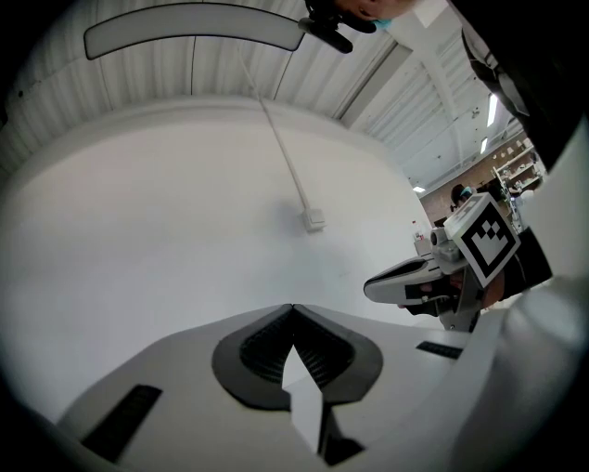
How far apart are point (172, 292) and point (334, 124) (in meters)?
1.796

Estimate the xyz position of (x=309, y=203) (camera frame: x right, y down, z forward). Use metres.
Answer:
(0.070, -0.152, 0.651)

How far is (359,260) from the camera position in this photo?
2.146ft

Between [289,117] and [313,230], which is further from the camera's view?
[289,117]

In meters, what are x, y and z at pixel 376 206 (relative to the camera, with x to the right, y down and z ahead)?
(0.575, -0.206, 0.897)

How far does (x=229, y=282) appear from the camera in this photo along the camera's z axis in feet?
1.345

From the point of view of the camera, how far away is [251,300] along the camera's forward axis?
417mm

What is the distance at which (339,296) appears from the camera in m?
0.541

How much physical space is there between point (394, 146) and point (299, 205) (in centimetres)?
263.8

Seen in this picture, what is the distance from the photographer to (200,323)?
0.333m

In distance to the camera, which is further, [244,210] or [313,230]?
[313,230]

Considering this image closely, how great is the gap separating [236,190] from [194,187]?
17.2 centimetres

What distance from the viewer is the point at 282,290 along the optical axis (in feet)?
1.532

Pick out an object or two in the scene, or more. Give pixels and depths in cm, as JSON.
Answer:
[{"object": "wall box", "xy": [315, 218], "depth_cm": 57.6}]

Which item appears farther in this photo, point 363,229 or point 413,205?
point 413,205

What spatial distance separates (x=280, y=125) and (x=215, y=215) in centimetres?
79.2

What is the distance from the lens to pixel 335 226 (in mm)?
666

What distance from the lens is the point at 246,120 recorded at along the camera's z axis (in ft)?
2.355
